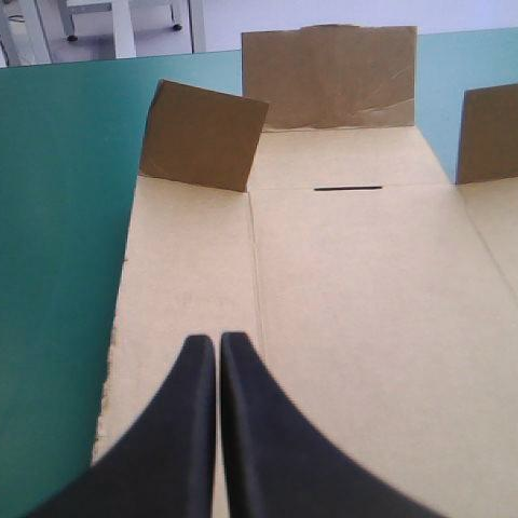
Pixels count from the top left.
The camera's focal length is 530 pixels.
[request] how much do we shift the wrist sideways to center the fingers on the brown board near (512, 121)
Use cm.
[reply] Relative to the jaws, the side-to-side position of the brown board near (512, 121) is 25.3 centimeters to the right.
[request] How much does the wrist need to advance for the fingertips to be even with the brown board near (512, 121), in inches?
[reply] Depth-wise, along the approach, the brown board near (512, 121) lies in front of the fingers by 13.8 inches.
